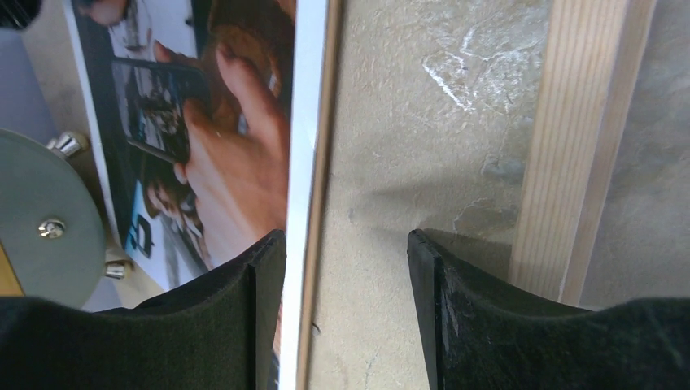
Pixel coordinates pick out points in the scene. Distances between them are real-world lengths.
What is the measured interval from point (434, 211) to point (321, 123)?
6.5 cm

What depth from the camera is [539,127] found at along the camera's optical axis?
0.323 ft

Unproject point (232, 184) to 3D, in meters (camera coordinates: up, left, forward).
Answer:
(0.010, 0.076, 0.225)

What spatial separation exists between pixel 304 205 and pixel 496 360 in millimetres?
137

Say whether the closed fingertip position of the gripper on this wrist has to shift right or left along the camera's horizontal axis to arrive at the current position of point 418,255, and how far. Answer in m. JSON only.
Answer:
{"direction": "right", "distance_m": 0.026}

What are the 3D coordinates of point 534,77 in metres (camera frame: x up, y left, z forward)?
(0.037, -0.055, 0.106)

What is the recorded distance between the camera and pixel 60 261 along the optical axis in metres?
0.355

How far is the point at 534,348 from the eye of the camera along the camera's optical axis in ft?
0.166

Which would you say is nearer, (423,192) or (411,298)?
(423,192)

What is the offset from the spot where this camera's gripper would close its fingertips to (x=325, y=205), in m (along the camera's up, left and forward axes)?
(0.013, 0.012, 0.029)

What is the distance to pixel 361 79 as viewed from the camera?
143 mm

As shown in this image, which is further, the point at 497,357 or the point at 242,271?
the point at 242,271

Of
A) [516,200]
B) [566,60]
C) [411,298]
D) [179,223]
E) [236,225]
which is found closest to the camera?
[566,60]

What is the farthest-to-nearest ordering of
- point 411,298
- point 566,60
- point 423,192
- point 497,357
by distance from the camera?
1. point 411,298
2. point 423,192
3. point 566,60
4. point 497,357

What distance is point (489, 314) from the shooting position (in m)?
0.064

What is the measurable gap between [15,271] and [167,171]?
0.201 metres

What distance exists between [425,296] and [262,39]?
0.450 ft

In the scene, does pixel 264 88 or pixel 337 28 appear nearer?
pixel 337 28

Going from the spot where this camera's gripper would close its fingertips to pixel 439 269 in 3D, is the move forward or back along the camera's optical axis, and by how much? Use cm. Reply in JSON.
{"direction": "back", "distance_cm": 4.9}

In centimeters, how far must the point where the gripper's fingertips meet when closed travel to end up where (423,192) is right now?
3.7

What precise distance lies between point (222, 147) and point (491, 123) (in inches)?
6.39

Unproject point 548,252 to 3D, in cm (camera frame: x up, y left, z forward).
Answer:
(-1.6, -6.1, 10.8)

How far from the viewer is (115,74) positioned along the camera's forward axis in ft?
0.925

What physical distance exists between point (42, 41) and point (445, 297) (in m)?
0.495

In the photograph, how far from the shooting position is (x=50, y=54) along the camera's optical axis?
373 mm

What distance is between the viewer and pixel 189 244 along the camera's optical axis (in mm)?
295

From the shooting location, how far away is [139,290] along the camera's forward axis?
43.6cm
